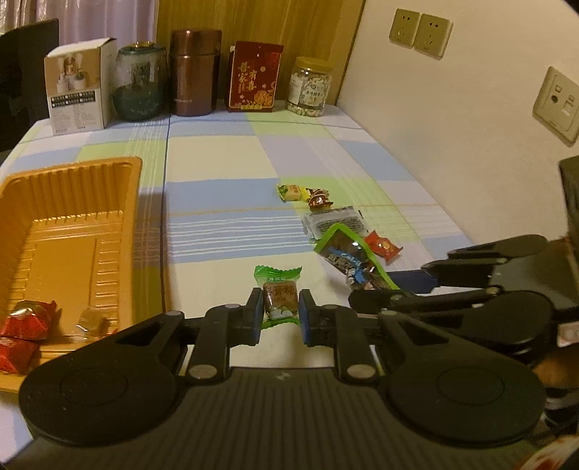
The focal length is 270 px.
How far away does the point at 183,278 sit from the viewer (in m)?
0.258

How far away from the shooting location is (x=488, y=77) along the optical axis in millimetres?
292

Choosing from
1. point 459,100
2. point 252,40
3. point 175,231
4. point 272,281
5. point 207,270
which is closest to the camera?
point 272,281

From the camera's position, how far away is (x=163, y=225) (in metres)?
0.302

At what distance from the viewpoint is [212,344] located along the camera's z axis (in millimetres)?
73

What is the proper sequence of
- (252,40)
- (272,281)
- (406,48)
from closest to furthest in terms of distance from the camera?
(272,281)
(406,48)
(252,40)

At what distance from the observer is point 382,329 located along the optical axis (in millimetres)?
86

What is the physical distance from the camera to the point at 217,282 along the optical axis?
0.262m

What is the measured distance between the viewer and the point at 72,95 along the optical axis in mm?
364

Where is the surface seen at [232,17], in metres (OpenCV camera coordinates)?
(-0.114, -0.486, 0.474)

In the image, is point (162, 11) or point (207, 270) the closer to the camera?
point (207, 270)

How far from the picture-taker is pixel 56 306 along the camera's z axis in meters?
0.193

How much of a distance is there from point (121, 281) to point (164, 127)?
0.409 m

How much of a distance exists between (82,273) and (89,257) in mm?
23

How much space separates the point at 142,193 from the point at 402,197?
0.416 meters

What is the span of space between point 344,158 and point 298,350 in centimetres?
38.4

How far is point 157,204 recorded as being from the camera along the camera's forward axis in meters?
0.326

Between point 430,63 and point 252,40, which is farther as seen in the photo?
point 252,40

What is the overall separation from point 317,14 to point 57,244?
71.8 centimetres

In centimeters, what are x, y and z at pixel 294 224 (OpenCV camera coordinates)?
(1.6, -0.6, 34.3)

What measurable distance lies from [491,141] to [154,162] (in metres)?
0.552

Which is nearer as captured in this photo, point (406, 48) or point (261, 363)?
point (261, 363)

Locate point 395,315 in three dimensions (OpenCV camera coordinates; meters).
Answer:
(0.043, 0.033, 0.092)
